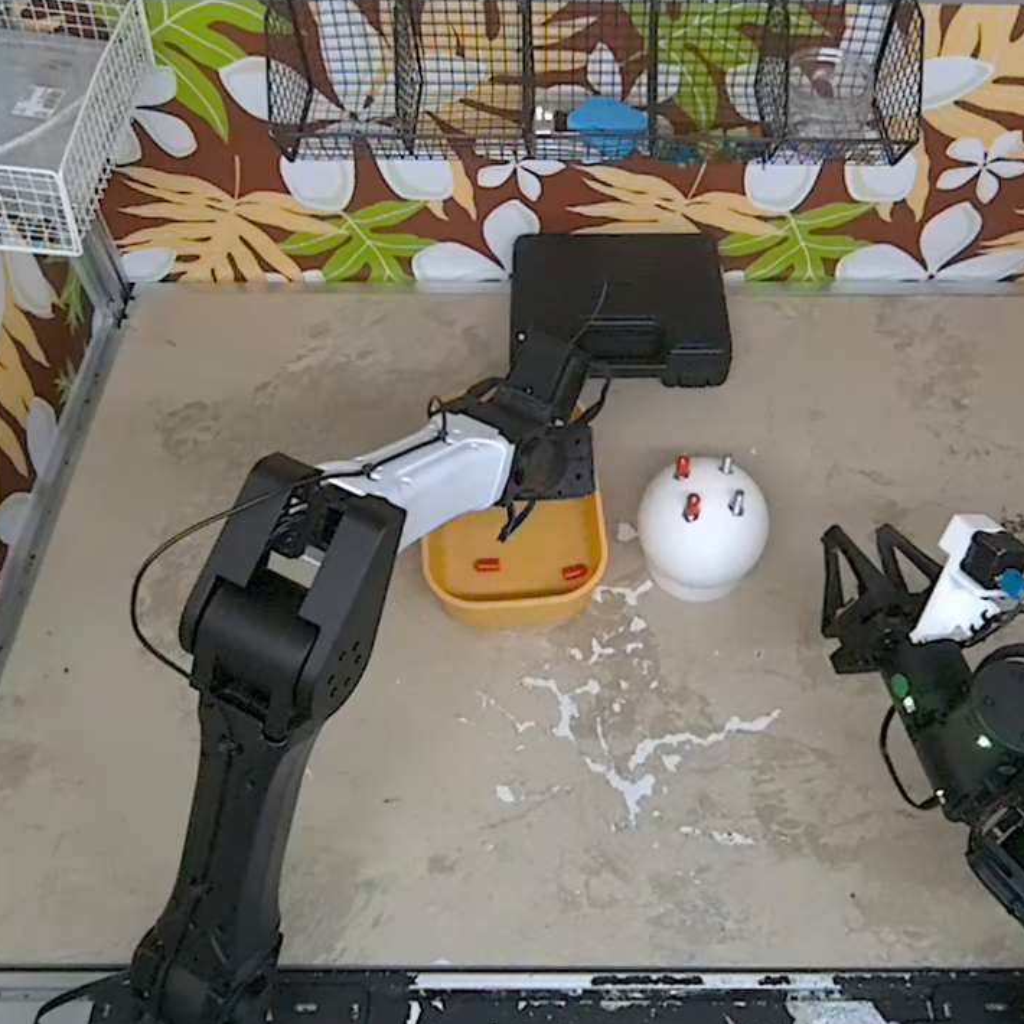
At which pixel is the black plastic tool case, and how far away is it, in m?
(581, 302), 1.158 m
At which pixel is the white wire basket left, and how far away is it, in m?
(28, 136), 0.836 m
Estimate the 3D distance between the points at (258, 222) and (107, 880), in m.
0.686
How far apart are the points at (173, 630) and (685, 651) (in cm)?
46.6
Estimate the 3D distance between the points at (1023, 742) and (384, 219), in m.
0.850
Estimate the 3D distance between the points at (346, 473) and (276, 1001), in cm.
42.6
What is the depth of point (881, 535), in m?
0.809
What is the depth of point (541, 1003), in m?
0.777
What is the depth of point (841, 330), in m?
1.200
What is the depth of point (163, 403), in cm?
112.7
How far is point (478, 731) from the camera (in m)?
0.906
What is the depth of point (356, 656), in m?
0.596
